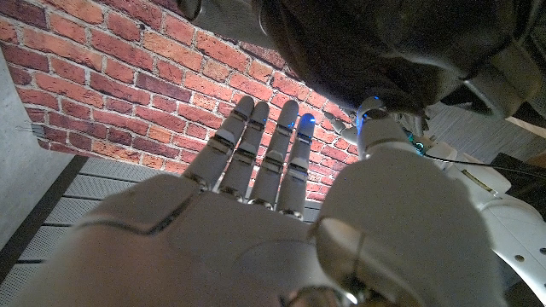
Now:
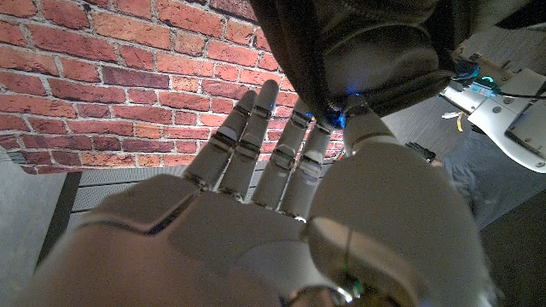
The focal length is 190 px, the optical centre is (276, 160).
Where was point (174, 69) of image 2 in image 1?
[198, 88]
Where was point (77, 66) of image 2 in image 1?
[118, 68]
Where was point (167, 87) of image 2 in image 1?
[188, 101]
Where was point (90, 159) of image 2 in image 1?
[100, 147]
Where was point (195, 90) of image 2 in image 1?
[211, 109]
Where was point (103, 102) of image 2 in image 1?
[129, 101]
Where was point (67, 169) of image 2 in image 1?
[77, 151]
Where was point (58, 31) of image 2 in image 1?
[113, 38]
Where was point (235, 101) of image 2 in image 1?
hidden
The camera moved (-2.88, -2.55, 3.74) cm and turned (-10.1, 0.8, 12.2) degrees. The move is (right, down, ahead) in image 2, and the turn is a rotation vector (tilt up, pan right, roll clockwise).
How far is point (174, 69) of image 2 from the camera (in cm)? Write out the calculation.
Match in image 1: (198, 88)
Lens distortion: small, but non-square pixels can throw off triangulation
Estimated depth ≈ 65.6 cm
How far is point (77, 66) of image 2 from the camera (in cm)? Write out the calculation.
Match in image 1: (118, 68)
Lens distortion: small, but non-square pixels can throw off triangulation
Estimated depth ≈ 57.0 cm
